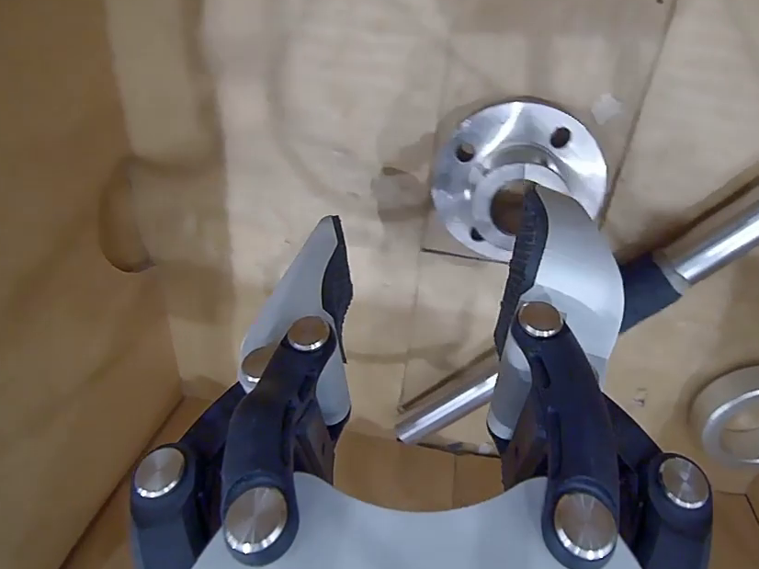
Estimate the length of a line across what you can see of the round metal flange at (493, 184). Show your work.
Actual size ≈ 5.9 cm
Endpoints: (436, 210), (595, 138)
Size in the image = √((595 - 436)² + (210 - 138)²) = 175 px
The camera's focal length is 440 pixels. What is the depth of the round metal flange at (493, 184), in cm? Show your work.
Depth = focal length × actual size / size in the image = 440 × 5.9 / 175 = 14.8 cm
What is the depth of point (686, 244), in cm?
15.0
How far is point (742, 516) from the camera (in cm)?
20.0
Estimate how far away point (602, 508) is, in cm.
6.6
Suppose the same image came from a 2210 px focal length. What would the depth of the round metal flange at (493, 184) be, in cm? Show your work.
Depth = focal length × actual size / size in the image = 2210 × 5.9 / 175 = 74.5 cm
